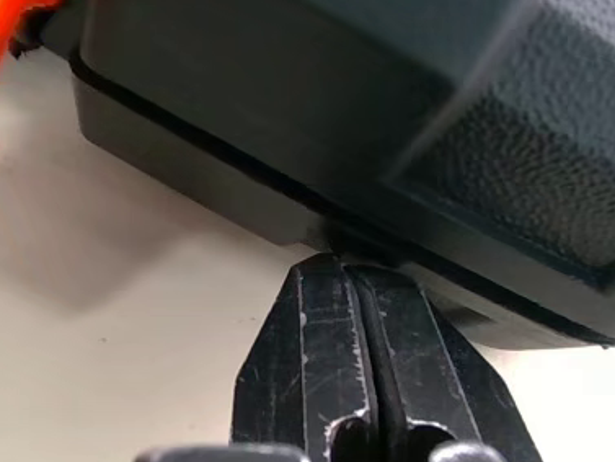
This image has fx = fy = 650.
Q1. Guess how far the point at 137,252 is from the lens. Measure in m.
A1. 0.106 meters

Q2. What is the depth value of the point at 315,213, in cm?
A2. 8.5 centimeters

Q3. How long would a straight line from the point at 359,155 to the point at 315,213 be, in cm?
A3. 1.6 centimeters

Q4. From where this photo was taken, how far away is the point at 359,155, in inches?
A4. 2.8 inches

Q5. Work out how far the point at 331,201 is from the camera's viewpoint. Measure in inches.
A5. 3.2 inches

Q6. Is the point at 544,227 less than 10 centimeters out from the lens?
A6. Yep

